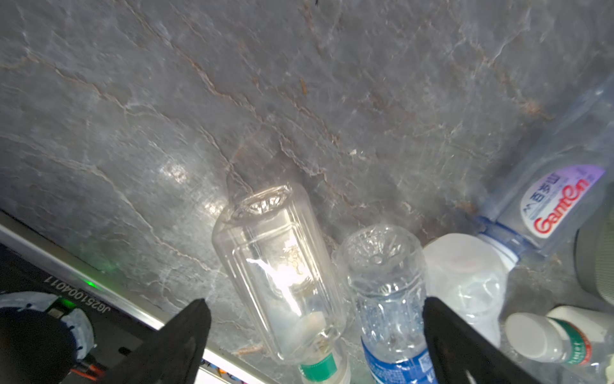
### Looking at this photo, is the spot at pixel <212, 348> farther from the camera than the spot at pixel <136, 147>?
yes

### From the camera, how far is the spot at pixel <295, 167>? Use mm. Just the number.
167

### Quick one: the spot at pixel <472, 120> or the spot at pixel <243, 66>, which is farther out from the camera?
spot at pixel <472, 120>

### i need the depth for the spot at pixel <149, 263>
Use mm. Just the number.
164

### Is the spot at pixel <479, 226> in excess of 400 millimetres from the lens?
no

